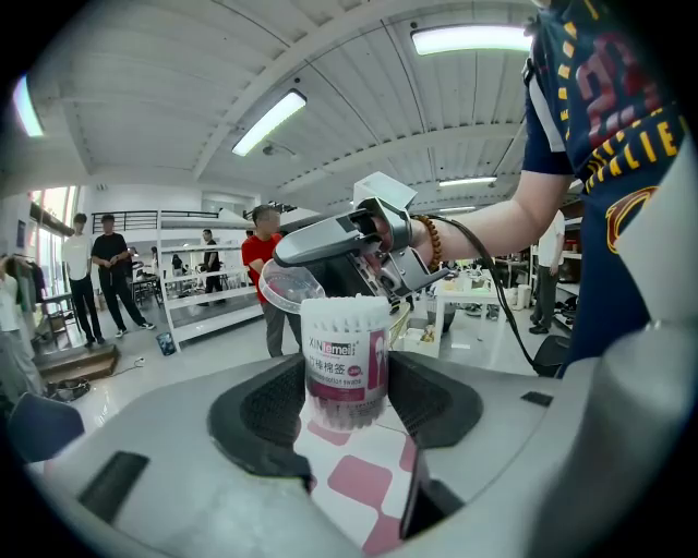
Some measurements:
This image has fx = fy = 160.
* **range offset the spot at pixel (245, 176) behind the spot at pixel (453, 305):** 79 centimeters.
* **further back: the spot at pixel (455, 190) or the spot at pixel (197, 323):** The spot at pixel (455, 190).
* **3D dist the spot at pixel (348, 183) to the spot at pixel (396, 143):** 181 centimeters.
